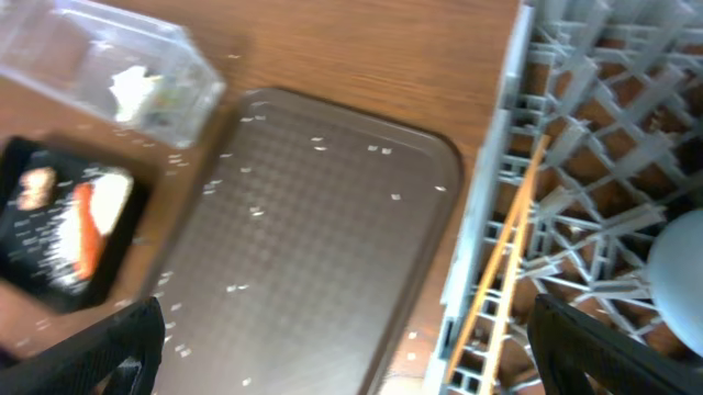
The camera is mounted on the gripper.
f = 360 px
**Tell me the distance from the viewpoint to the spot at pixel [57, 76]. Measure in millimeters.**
592 mm

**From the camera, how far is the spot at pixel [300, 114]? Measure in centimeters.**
43.7 cm

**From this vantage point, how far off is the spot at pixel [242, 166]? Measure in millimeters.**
442 mm

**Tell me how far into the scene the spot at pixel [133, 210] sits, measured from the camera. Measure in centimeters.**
45.1 cm

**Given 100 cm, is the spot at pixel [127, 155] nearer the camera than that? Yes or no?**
yes

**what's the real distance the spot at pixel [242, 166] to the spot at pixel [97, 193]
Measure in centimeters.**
22.7 cm

